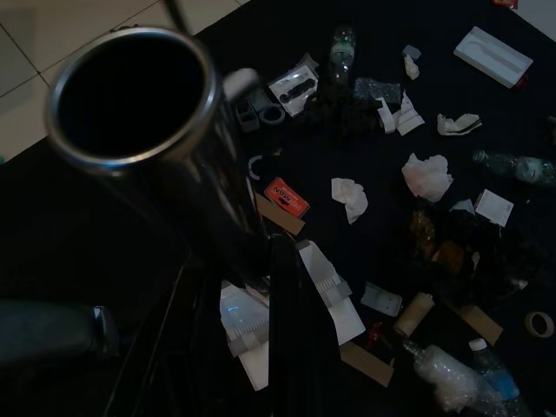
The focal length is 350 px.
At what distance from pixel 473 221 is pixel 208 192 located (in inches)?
22.52

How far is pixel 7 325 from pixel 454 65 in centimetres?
86.5

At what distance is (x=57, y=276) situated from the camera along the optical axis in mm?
625

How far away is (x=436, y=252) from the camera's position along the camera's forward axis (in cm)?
57.0

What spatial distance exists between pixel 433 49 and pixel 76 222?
2.699 ft

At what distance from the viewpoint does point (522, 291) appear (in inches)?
23.81

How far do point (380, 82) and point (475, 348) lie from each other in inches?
20.92

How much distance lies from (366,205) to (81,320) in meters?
0.481

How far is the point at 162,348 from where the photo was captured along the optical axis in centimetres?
6.6

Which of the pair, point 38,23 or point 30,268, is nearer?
point 30,268

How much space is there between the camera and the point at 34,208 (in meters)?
0.667

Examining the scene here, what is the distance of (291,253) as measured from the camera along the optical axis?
8.9 centimetres

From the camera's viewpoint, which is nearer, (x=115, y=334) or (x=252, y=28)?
(x=115, y=334)

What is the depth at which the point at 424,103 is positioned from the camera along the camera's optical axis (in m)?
0.725

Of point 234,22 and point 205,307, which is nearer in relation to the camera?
point 205,307

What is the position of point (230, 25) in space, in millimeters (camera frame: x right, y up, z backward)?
(-110, 409, -795)

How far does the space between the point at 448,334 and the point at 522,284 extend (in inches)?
6.07

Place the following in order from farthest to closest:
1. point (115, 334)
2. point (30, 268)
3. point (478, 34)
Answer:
1. point (478, 34)
2. point (30, 268)
3. point (115, 334)

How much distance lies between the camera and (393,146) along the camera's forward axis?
69.3cm

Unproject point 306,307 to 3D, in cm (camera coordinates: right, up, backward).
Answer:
(0.6, -2.1, -7.3)

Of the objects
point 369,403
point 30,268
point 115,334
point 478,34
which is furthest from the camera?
point 478,34

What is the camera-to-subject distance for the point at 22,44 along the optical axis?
32.09 inches

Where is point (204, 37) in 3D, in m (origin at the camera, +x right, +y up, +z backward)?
(-0.167, 0.376, -0.784)
